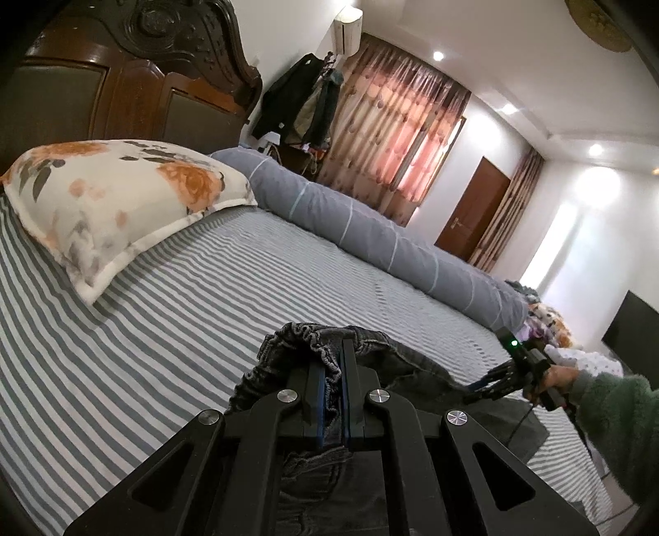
Give me the range from the camera to the spot at (462,125). I need it in inches. No need to be exact. Spell it out. Answer: One hundred ten inches.
Depth reading at the striped bedsheet seen at (185,297), in inches? No need to be exact. Spell it out. Answer: Twelve inches.
How far are the striped bedsheet seen at (185,297) and the floral pillow seen at (120,198) from each other, in inches? No need to be exact. Spell it out. Answer: Six inches.
Is the spot at (228,299) less than 22 inches out from the lens? Answer: Yes.
Can you tell how far the elastic waistband seen at (297,346) is from the camera, in inches? No need to be exact. Spell it out. Answer: Four inches.
